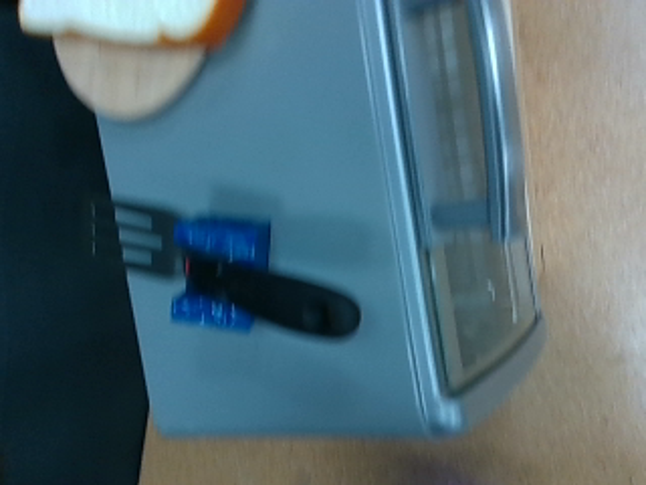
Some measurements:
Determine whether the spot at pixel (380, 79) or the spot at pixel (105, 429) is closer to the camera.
The spot at pixel (380, 79).

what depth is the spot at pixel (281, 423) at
Roughly 35.1 centimeters.

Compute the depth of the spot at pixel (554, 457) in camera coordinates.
Roughly 53.9 centimeters.

